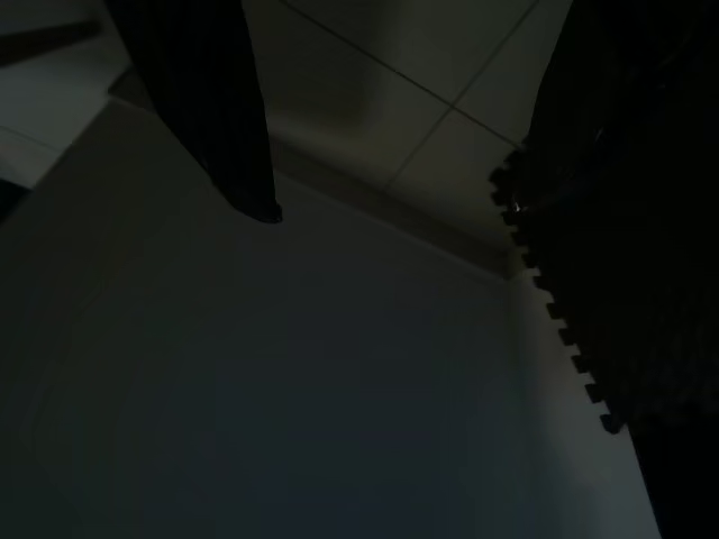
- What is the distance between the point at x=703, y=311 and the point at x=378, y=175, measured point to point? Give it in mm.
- About 640 mm.
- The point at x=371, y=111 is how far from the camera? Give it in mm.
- About 896 mm.
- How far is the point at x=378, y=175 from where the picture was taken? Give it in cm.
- About 100.0 cm.
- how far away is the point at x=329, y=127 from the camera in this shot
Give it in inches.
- About 36.5 in.
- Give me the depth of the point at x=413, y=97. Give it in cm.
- About 87.1 cm.
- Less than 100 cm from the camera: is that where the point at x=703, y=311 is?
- Yes.
